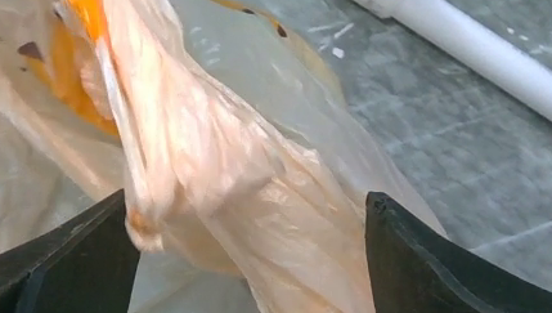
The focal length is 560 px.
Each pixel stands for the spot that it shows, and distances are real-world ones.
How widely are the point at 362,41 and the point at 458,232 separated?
0.426ft

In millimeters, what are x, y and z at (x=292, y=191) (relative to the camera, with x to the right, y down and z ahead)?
(4, 8, 135)

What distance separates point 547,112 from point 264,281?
0.884ft

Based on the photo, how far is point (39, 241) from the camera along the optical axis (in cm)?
10.6

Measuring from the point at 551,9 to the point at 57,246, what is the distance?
0.375m

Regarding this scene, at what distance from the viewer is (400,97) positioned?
345 millimetres

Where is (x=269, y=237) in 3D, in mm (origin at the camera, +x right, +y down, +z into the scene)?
(-2, 19, 136)

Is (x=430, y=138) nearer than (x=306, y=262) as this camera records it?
No

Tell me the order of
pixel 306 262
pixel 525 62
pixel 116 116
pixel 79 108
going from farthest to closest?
pixel 525 62 → pixel 79 108 → pixel 306 262 → pixel 116 116

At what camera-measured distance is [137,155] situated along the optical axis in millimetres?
104

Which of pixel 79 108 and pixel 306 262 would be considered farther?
pixel 79 108

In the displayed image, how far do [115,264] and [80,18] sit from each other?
0.181 ft

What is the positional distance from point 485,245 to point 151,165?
0.282 m

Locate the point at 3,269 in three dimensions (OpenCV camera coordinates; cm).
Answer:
(-4.5, 1.8, 9.2)

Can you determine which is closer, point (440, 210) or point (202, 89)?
point (202, 89)

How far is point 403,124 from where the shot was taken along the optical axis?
34.2cm

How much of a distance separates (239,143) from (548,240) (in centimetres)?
29.8

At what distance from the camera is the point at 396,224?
0.384ft

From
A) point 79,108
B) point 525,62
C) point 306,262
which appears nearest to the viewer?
point 306,262

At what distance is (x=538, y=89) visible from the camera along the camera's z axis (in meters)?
0.336

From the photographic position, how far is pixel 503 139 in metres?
0.352

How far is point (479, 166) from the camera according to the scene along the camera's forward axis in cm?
34.6

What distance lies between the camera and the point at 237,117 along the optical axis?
0.111 metres
